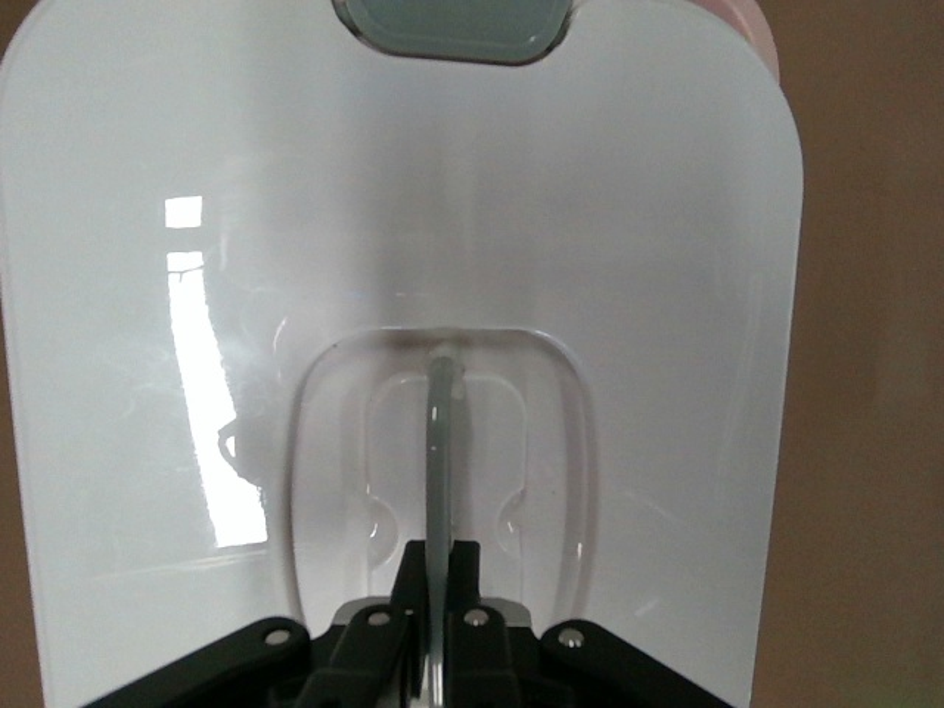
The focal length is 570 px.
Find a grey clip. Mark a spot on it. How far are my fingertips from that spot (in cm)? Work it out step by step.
Where the fingertips would meet: pixel (440, 576), depth ≈ 16.4 cm
Grey clip: pixel (450, 22), depth ≈ 18.5 cm
Ahead = object depth − fingertip depth = 18.5 − 16.4 = 2.1 cm
Right of the fingertips ≈ 0.2 cm
Down from the fingertips ≈ -17.2 cm
Distance = √(ahead² + right² + down²) = √(2.1² + 0.2² + (-17.2)²) = 17.3 cm
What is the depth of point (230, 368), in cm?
20.2
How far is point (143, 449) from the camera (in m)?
0.20
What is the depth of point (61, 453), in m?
0.19
